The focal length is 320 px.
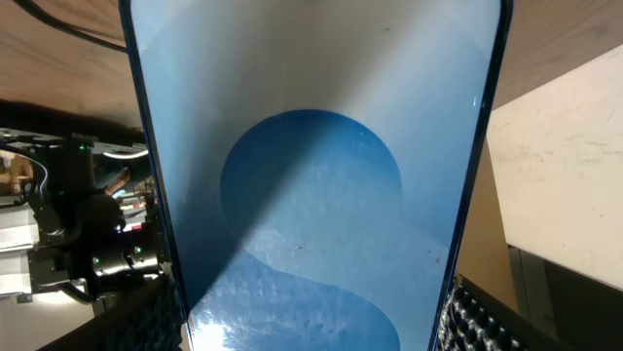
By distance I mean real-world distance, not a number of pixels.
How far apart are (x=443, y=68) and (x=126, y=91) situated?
37.4 centimetres

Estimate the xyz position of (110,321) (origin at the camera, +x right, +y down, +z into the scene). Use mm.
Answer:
(-41, 29, 64)

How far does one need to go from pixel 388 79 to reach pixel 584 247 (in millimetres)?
691

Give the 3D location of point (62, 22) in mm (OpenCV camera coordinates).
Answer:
(-170, -103, 211)

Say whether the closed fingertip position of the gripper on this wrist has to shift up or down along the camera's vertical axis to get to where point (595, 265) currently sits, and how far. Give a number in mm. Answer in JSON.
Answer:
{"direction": "down", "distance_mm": 120}

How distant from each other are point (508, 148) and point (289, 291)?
84.1 cm

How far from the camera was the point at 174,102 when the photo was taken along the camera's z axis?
0.221ft

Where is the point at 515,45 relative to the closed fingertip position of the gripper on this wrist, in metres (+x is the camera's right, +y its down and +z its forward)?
(0.236, -0.186, 0.270)

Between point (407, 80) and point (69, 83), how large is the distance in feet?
1.193

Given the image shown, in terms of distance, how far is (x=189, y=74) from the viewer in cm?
6.5

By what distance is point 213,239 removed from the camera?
0.261 ft

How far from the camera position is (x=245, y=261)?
0.266ft

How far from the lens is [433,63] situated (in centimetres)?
6.2

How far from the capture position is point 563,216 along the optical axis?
59.8 centimetres

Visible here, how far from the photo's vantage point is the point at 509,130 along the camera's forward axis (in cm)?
75.0

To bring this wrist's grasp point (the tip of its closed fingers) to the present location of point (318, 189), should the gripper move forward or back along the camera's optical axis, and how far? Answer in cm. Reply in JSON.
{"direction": "back", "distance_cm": 2.3}

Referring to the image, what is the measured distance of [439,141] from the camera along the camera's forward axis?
67 mm

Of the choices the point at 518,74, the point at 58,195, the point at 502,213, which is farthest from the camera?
the point at 502,213

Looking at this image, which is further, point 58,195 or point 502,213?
point 502,213

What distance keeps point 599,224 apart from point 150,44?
26.90 inches

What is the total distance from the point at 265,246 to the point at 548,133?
2.339 ft

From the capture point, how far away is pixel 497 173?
83.2 centimetres

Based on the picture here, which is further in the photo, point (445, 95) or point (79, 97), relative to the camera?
point (79, 97)

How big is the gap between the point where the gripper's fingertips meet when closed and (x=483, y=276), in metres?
0.897

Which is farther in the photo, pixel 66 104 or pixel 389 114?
pixel 66 104

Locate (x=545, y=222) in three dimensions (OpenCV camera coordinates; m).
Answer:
(0.485, 0.098, 0.656)

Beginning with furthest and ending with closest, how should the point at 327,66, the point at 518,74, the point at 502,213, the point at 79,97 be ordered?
1. the point at 502,213
2. the point at 518,74
3. the point at 79,97
4. the point at 327,66
